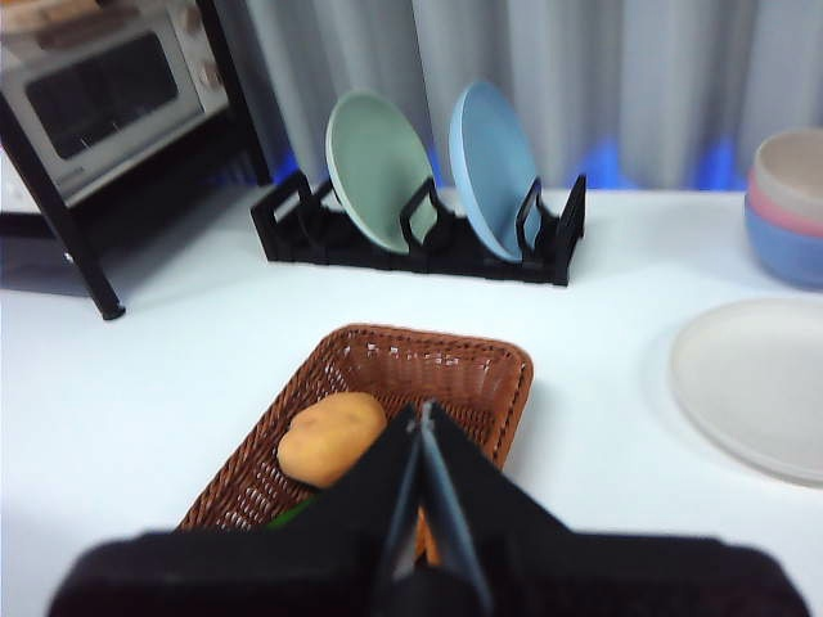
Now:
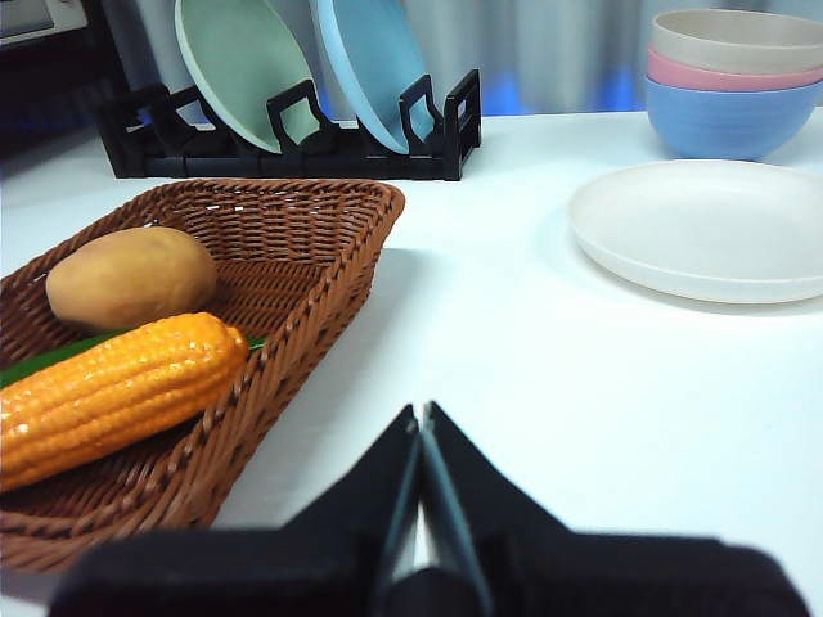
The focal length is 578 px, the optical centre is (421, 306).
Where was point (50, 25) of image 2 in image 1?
[201, 111]
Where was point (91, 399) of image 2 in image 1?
hidden
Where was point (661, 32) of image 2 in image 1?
[764, 175]
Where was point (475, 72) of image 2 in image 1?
[582, 180]
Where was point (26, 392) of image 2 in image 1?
hidden
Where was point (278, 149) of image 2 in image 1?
[407, 251]
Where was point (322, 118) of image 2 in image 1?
[438, 206]
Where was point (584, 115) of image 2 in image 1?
[684, 195]
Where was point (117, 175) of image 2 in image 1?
[269, 259]
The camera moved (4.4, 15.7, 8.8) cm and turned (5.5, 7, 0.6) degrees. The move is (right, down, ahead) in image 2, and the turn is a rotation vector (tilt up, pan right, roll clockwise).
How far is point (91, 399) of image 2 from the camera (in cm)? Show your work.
Match in image 1: hidden, so can't triangulate
Estimated depth ≈ 23.5 cm
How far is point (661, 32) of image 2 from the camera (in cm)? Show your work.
Match in image 1: (764, 175)
Lens distortion: small
Corrected for the turn = (764, 175) rotated by (-5.5, -7, -0.6) degrees = (669, 235)
Parallax in y = 235 - 32 = 203 px
Pixels from centre = 235 - 306 = -71 px
Depth = (focal length * move down - pixels from centre * move ahead) / parallax = (578 * 15.7 - (-71) * 8.8) / 203 = (9074.6 - (-624.8)) / 203 = 9699.4 / 203 = 47.8 cm
